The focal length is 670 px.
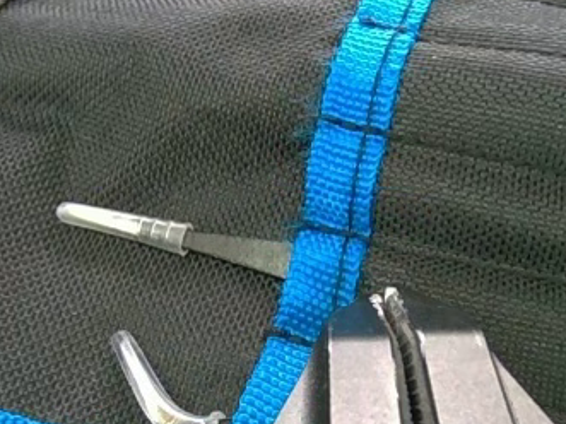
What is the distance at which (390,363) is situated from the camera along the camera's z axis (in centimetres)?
7.1

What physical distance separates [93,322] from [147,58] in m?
0.05

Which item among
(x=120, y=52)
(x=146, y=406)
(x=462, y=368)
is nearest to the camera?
(x=462, y=368)

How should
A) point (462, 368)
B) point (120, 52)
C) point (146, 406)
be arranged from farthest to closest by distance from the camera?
1. point (120, 52)
2. point (146, 406)
3. point (462, 368)

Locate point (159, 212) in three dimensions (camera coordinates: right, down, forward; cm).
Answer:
(-2.1, 0.0, 11.9)

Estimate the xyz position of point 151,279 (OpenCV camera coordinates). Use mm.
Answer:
(-22, 12, 114)

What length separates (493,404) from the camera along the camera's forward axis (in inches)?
2.61

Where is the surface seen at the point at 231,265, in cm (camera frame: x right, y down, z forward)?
(-0.9, 0.9, 11.4)

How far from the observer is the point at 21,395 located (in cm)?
10.5

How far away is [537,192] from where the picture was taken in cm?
10.5

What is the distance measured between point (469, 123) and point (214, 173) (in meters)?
0.04

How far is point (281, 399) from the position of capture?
3.41 inches

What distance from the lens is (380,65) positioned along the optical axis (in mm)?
115

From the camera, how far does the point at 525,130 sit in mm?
106

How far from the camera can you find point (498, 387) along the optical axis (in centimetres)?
6.8

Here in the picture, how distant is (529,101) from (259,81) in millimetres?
49

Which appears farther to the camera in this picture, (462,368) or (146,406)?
(146,406)

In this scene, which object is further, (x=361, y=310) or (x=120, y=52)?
(x=120, y=52)

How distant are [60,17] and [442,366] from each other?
0.11 m

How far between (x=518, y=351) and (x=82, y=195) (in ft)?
0.26

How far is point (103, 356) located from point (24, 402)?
0.045 feet

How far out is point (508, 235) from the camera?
10.4 centimetres
